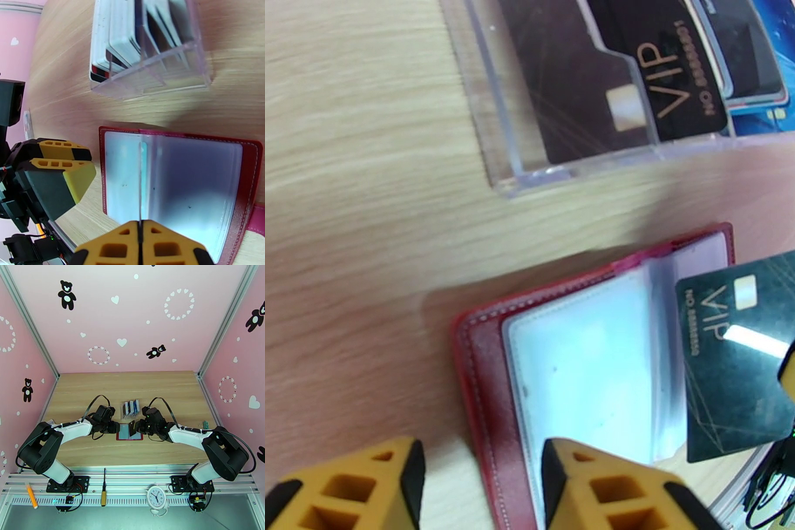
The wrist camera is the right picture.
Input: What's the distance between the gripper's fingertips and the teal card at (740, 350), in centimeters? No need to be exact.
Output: around 10cm
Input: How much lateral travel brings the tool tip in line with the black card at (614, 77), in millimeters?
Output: 31mm right
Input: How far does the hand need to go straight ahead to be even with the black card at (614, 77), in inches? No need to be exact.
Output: around 1in
